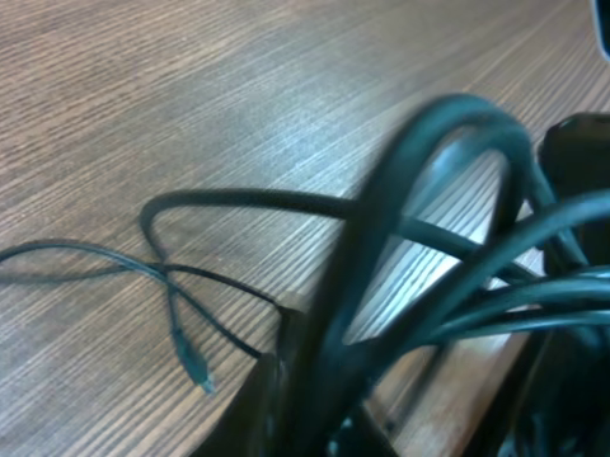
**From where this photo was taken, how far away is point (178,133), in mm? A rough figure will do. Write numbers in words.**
two hundred forty-three millimetres

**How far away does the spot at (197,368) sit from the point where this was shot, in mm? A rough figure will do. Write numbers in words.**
two hundred thirty-four millimetres

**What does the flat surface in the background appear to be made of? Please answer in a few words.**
Wood or wood-effect laminate

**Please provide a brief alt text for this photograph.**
Dark cables tangled above a wood-grain surface

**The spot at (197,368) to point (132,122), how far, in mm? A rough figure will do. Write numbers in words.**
one hundred forty-five millimetres

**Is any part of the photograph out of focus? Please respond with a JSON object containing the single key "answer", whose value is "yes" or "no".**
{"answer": "yes"}

